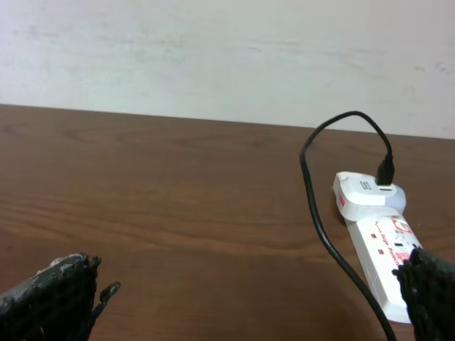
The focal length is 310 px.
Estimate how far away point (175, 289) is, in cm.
27.5
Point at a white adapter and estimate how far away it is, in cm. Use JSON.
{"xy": [371, 204], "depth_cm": 32.9}
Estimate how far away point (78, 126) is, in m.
0.542
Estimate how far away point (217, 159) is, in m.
0.477
